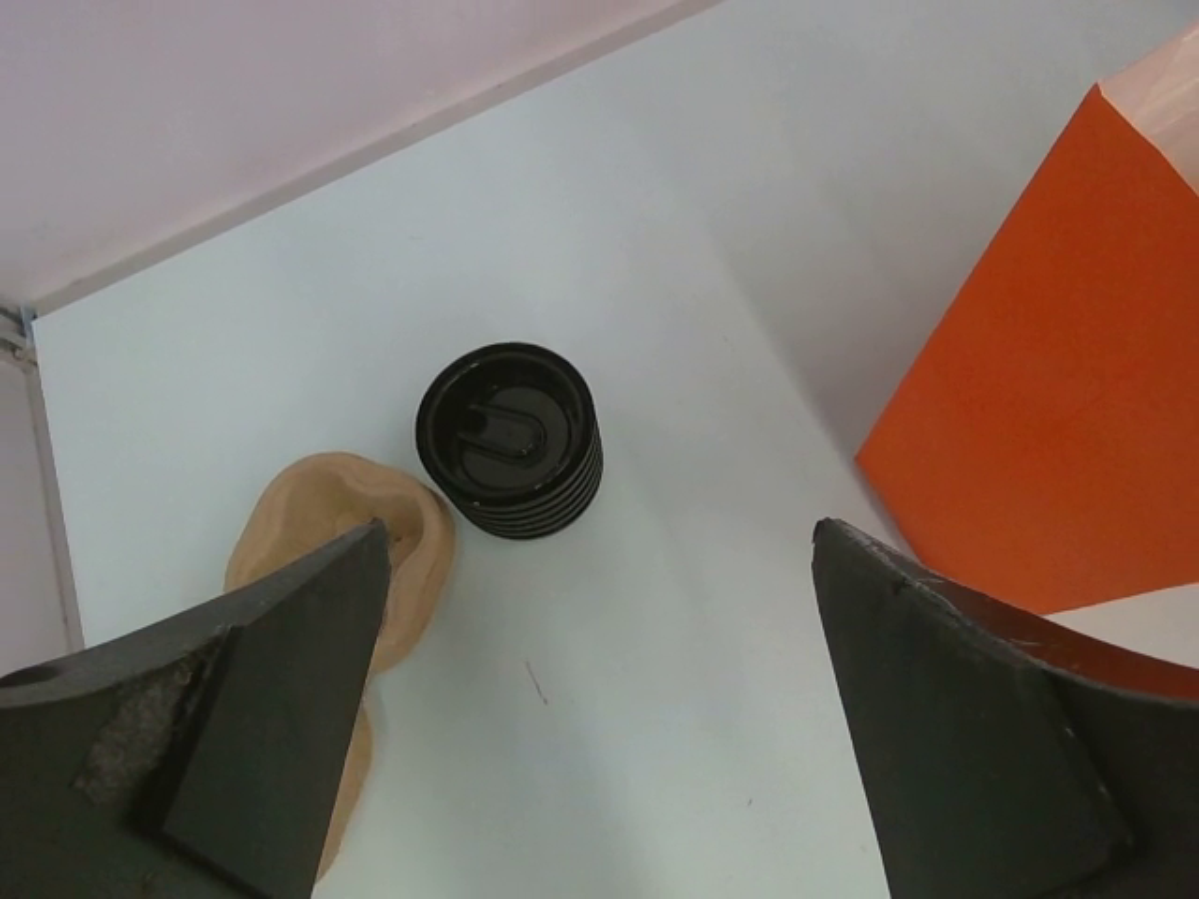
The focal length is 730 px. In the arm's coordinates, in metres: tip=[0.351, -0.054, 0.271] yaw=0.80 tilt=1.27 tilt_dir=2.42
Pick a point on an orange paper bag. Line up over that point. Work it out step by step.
Orange paper bag: at (1031, 457)
Spot straight below the gripper: (675, 669)
Offset right in the image ~ 0.134 m
Offset up in the image ~ 0.053 m
Image right, in the arm's axes = (cos(yaw), sin(yaw)) = (cos(0.80), sin(0.80)) = (0.697, 0.717)
Image up, in the arm's axes = (-sin(yaw), cos(yaw)) = (-0.717, 0.697)
Move = offset right * image right + offset up * image up = 0.134 * (0.697, 0.717) + 0.053 * (-0.717, 0.697) = (0.055, 0.133) m
New position = tip + move = (0.351, -0.054) + (0.055, 0.133) = (0.406, 0.079) m
Length of the move = sqrt(0.055**2 + 0.133**2) = 0.144 m
Lined up before the move (within 0.02 m)? 0.144 >= 0.02, so no
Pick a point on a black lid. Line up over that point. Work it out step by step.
Black lid: at (510, 448)
Spot straight below the gripper: (675, 669)
Offset right in the image ~ -0.076 m
Offset up in the image ~ 0.104 m
Image right, in the arm's axes = (cos(yaw), sin(yaw)) = (cos(0.80), sin(0.80)) = (0.697, 0.717)
Image up, in the arm's axes = (-sin(yaw), cos(yaw)) = (-0.717, 0.697)
Move = offset right * image right + offset up * image up = -0.076 * (0.697, 0.717) + 0.104 * (-0.717, 0.697) = (-0.128, 0.018) m
New position = tip + move = (0.351, -0.054) + (-0.128, 0.018) = (0.223, -0.036) m
Length of the move = sqrt((-0.128)**2 + 0.018**2) = 0.129 m
Lined up before the move (within 0.02 m)? 0.129 >= 0.02, so no
